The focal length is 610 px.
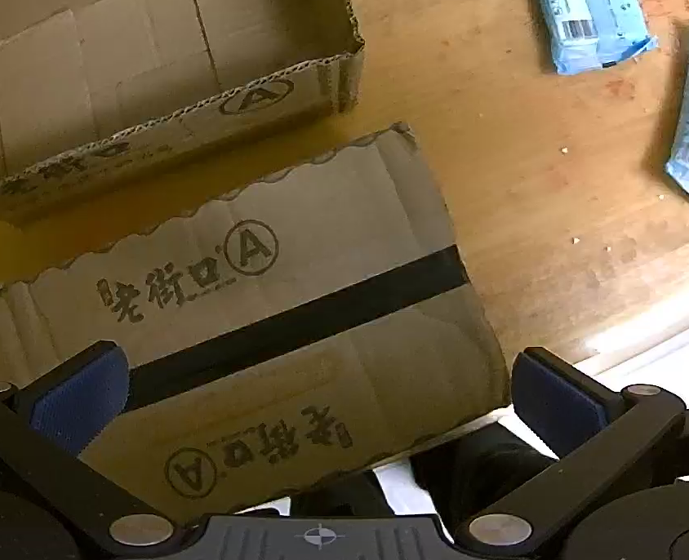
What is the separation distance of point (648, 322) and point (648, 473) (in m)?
0.30

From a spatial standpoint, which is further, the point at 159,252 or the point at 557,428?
the point at 159,252

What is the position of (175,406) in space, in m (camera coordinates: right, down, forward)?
(-0.073, 0.056, 0.253)

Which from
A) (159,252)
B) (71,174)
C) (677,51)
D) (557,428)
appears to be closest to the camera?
(557,428)

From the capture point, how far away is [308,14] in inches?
13.45

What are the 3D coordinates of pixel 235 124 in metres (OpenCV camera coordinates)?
(-0.057, -0.081, 0.306)

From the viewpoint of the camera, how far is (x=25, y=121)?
1.108 ft

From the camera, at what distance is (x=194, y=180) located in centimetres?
34.4

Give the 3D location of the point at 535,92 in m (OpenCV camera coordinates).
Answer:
(0.120, -0.113, 0.350)

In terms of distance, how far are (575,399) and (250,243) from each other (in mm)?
171

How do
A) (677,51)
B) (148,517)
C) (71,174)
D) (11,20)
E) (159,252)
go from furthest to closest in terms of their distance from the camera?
(677,51), (11,20), (71,174), (159,252), (148,517)

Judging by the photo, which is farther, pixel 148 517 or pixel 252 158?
pixel 252 158

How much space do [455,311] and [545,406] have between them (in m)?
0.13

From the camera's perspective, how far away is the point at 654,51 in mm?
352

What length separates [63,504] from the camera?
0.07 m

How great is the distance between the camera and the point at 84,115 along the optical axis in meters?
0.34

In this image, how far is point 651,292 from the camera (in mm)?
348

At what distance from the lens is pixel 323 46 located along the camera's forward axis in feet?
1.12

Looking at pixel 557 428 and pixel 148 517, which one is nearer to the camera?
pixel 148 517

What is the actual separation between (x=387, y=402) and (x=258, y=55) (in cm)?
21.6

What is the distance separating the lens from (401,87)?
348 millimetres

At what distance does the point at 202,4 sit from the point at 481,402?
11.06 inches

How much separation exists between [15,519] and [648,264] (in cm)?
37.0
